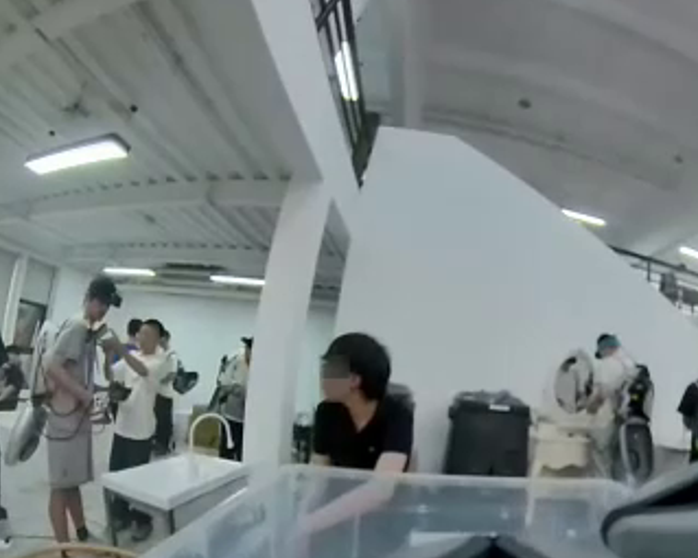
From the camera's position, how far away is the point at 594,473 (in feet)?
6.068

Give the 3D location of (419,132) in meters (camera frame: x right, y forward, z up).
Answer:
(0.669, 3.647, 1.625)

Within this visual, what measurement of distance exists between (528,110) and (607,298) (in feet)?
14.252

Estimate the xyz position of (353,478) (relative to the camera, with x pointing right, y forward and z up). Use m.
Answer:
(-0.013, 0.500, -0.324)

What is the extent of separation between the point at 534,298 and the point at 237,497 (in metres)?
3.070

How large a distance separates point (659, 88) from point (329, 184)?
549.0cm

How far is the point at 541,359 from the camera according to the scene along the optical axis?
2.589 m

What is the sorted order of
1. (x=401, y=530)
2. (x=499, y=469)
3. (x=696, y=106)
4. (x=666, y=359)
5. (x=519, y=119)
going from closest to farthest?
(x=401, y=530)
(x=499, y=469)
(x=666, y=359)
(x=696, y=106)
(x=519, y=119)

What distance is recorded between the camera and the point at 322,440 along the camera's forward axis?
3.811ft

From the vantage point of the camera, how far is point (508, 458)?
174.0cm

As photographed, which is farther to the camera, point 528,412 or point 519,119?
point 519,119

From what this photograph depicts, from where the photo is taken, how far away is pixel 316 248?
8.074 feet

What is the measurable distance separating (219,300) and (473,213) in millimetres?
4528

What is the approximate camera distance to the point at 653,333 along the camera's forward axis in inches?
96.44

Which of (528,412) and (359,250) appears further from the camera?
(359,250)

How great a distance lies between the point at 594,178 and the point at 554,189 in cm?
99.4

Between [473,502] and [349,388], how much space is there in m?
0.689

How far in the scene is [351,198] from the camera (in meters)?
3.136

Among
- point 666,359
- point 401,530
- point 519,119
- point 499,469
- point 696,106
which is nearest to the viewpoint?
point 401,530

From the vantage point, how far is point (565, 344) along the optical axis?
2.598 metres

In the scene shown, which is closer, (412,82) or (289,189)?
(289,189)

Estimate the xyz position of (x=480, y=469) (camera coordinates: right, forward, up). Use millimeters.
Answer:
(774, 1750, -1207)

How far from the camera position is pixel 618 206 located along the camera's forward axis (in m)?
6.287
